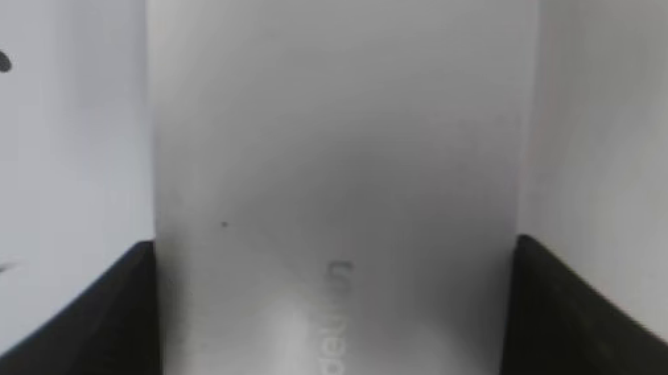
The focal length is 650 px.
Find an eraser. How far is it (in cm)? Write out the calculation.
Location: (335, 116)
Edges: (155, 197), (518, 197)
Size in the image = 518 - 155 = 363 px
True size ≈ 5.9 cm
Depth = focal length · true size / size in the image = 650 · 5.9 / 363 = 10.6 cm
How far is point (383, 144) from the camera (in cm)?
10.4
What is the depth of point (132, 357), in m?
0.095
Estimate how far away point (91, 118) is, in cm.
16.6
